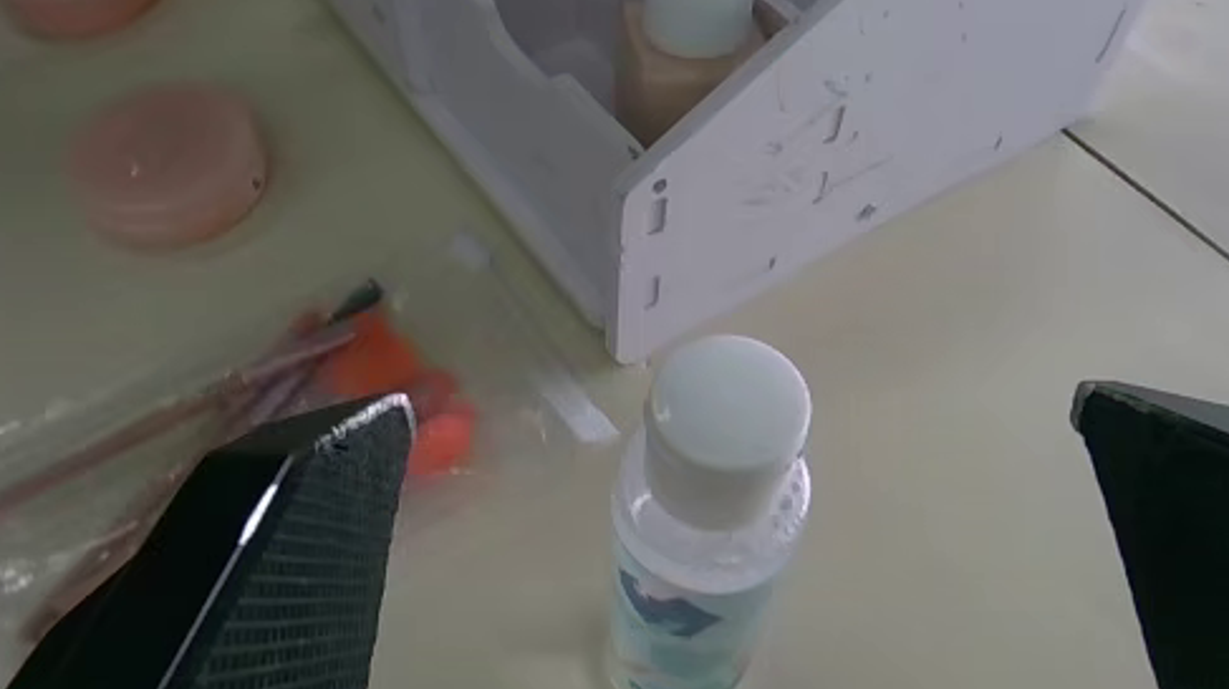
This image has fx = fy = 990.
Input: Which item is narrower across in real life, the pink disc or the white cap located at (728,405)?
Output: white cap
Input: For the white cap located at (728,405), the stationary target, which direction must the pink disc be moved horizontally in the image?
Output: right
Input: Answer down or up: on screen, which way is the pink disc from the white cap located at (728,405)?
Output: up
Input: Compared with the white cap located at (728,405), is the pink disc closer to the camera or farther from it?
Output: farther
